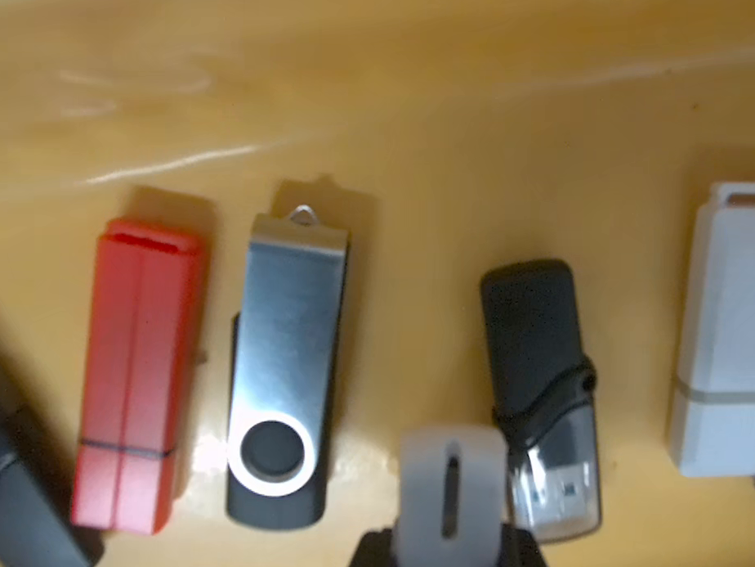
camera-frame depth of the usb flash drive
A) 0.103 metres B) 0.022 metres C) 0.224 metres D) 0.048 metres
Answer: A
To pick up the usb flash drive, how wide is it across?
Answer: 0.019 metres
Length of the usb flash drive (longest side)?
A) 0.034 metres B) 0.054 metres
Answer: B
